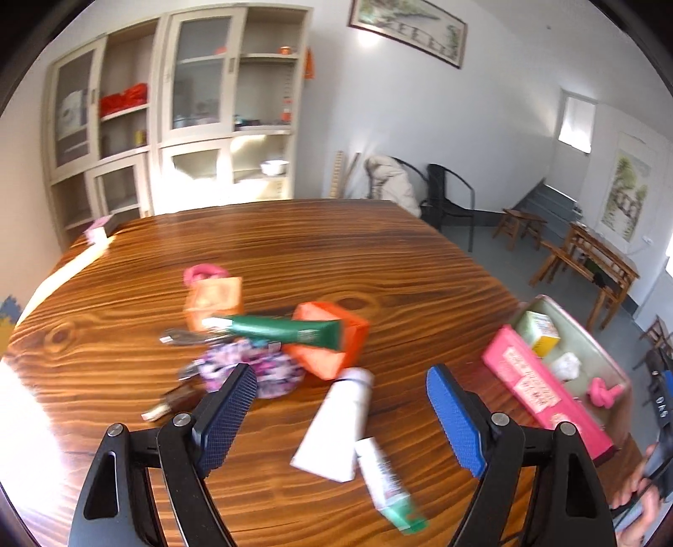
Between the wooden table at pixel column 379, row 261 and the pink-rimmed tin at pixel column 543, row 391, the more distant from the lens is the wooden table.
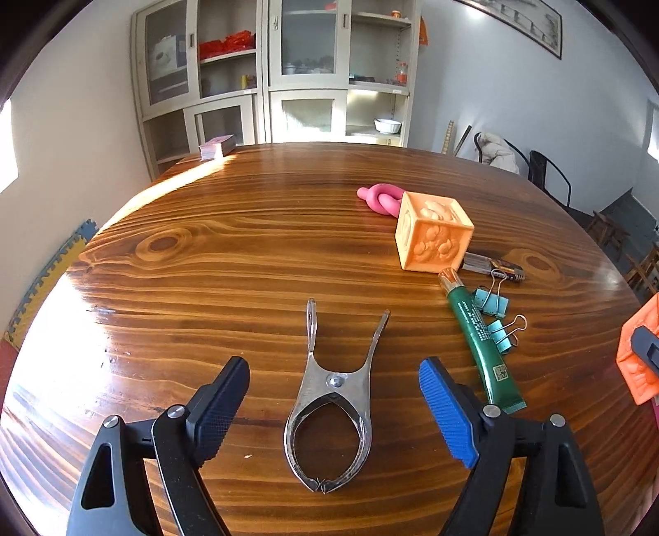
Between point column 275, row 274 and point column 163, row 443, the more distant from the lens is point column 275, row 274.
